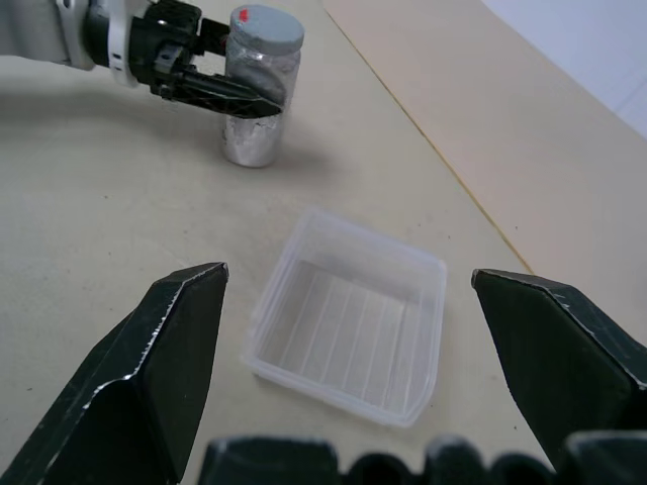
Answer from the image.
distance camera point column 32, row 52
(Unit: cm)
Roughly 26.5 cm
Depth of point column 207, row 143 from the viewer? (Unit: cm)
Roughly 33.5 cm
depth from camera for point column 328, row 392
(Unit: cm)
Roughly 22.4 cm
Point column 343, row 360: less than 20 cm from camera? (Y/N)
N
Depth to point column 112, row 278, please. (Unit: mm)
Roughly 239 mm
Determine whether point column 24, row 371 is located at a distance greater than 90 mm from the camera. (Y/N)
Y
